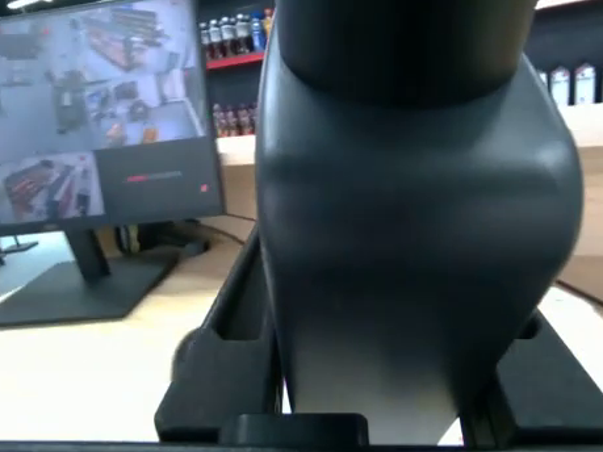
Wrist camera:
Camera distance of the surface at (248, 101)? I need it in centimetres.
roughly 228.6 cm

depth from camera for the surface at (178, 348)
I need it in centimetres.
roughly 43.7 cm

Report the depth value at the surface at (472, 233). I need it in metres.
roughly 0.048 m

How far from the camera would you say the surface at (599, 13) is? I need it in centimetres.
roughly 158.7 cm

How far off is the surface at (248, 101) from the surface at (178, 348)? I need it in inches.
roughly 79.1 in

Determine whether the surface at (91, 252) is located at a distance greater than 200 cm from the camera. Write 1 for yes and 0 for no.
0

